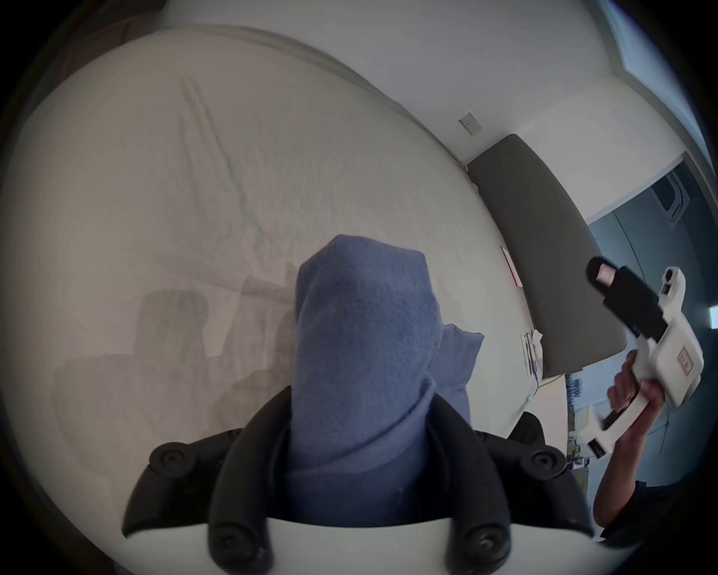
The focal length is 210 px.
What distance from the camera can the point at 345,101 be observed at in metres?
0.414

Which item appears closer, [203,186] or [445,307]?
[203,186]

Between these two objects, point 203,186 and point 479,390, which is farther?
point 479,390

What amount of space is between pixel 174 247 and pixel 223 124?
0.564ft

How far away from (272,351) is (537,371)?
99.6 cm

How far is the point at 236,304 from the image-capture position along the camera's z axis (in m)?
0.126

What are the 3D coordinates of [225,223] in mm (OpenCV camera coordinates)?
(-105, -51, 140)

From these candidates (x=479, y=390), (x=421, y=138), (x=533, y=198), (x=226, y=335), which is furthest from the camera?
(x=533, y=198)

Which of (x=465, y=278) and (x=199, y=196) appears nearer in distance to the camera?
(x=199, y=196)

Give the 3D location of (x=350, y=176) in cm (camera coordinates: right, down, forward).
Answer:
(-1.2, -15.5, 26.8)

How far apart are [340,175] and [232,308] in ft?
0.716

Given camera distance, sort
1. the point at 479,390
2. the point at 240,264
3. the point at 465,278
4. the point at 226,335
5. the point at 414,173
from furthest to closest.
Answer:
the point at 414,173, the point at 465,278, the point at 479,390, the point at 240,264, the point at 226,335

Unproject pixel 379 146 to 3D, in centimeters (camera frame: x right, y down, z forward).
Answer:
(4.1, -30.4, 38.8)

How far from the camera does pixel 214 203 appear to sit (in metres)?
0.138

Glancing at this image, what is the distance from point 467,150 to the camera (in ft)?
3.982

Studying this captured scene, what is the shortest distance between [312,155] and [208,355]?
0.251m

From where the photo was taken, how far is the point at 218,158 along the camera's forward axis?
5.91 inches

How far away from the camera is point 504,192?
1.049 m

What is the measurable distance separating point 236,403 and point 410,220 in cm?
32.6

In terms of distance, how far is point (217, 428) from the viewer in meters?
0.088

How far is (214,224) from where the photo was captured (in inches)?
5.24

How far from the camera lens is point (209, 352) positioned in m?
0.104

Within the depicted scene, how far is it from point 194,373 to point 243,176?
16.9 centimetres
